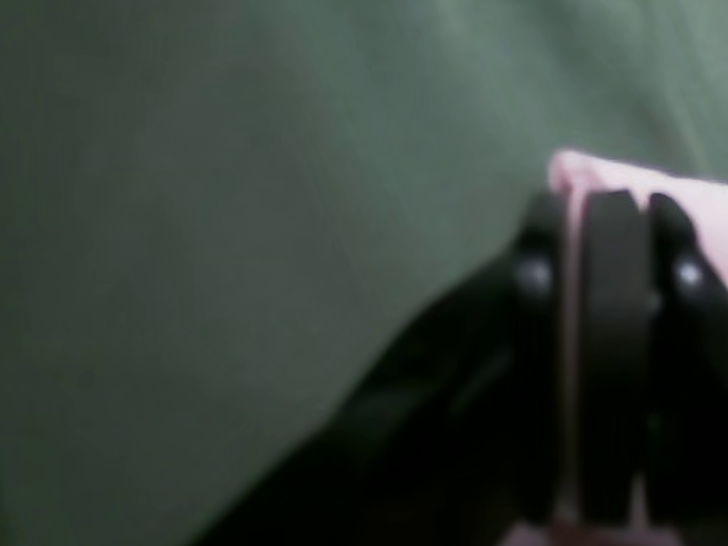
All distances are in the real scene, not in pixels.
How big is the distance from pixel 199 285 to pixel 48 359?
0.044m

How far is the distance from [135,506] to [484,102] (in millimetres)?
137

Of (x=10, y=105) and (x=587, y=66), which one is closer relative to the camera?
(x=587, y=66)

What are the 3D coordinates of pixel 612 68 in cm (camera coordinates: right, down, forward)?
(6.9, -5.7, 21.2)

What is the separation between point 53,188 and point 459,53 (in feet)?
0.400

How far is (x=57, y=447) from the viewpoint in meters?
0.229

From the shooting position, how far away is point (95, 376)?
0.232 metres

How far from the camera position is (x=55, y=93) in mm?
269

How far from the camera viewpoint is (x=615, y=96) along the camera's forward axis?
209 mm

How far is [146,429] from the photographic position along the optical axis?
0.222 m

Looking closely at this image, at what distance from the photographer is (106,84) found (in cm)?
26.5

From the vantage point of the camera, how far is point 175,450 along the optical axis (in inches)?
8.55

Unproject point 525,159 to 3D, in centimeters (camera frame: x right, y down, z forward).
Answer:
(4.4, -3.1, 21.2)

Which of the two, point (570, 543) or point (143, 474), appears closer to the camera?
point (570, 543)

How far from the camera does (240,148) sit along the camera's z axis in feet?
0.793

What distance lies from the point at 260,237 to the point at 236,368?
36 millimetres

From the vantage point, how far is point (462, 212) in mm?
213

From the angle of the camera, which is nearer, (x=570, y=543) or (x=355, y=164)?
(x=570, y=543)

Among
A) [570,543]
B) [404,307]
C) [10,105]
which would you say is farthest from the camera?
[10,105]

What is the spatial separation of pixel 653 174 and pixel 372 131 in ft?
0.261

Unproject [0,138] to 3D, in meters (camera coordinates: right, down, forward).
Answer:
(-0.101, -0.039, 0.270)

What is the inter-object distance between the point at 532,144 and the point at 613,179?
25 millimetres

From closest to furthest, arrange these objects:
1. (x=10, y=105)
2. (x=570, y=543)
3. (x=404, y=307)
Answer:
1. (x=570, y=543)
2. (x=404, y=307)
3. (x=10, y=105)
